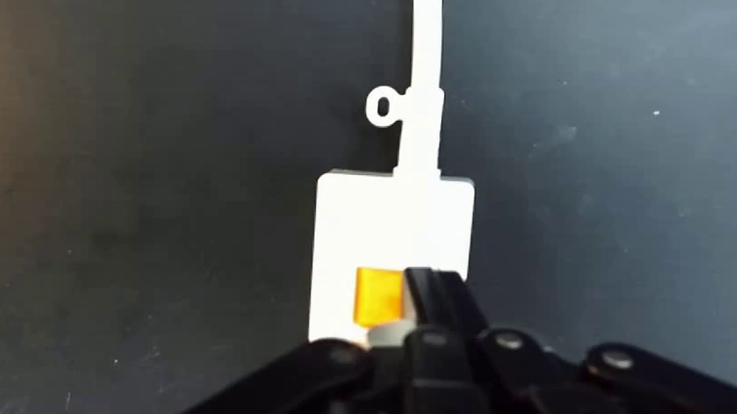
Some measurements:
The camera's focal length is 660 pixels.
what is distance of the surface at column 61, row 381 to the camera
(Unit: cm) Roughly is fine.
About 27cm.
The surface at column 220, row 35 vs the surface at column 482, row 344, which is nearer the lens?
The surface at column 482, row 344.
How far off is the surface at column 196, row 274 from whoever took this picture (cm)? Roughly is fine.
About 26cm.
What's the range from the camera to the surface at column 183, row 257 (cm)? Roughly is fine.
About 26cm.
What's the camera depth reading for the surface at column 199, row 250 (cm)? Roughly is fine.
About 26cm.
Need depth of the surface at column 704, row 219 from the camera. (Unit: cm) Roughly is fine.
About 24cm.
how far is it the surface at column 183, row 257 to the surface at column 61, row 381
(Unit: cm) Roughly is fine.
About 8cm.
